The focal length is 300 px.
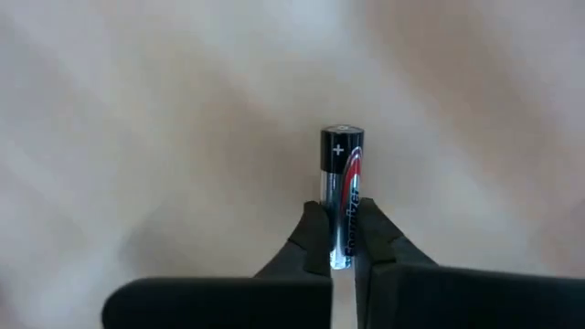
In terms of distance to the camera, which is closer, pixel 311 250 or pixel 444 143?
pixel 311 250

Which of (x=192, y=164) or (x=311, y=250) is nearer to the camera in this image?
(x=311, y=250)

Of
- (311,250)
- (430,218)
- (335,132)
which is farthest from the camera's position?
(430,218)

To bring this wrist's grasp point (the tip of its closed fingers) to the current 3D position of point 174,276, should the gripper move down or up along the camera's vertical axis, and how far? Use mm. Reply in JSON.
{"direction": "down", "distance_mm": 27}

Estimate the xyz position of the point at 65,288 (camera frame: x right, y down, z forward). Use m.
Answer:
(-0.099, 0.051, 0.124)

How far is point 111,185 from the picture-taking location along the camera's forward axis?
115 mm

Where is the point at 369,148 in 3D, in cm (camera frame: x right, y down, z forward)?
(2.8, -0.7, 11.2)

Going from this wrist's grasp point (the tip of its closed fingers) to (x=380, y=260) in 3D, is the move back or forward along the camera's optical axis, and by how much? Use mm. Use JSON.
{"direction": "back", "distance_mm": 45}

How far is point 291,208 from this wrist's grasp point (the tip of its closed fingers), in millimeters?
15

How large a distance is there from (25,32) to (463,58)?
0.15m

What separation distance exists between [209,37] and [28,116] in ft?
0.24

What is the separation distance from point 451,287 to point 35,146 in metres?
0.14

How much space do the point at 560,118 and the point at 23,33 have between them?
0.20 meters

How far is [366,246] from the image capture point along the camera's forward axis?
72mm

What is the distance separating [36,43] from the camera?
0.10 m

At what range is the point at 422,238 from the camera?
0.396 feet

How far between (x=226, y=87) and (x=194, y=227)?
2.23 inches

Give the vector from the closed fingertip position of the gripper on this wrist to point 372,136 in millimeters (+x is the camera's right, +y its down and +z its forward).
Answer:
(18, -30, 2)

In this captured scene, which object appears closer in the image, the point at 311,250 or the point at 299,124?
the point at 311,250

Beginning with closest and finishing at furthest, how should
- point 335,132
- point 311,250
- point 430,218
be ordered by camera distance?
1. point 311,250
2. point 335,132
3. point 430,218

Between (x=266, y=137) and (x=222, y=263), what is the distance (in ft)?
0.18

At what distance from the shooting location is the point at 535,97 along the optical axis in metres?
0.11

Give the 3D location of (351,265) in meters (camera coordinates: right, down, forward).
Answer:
(0.013, 0.023, 0.070)

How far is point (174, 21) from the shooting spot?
4.01 inches

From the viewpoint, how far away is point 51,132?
0.361 feet

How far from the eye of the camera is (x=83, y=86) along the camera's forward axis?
0.349 feet

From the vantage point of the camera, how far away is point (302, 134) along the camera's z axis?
11.1cm
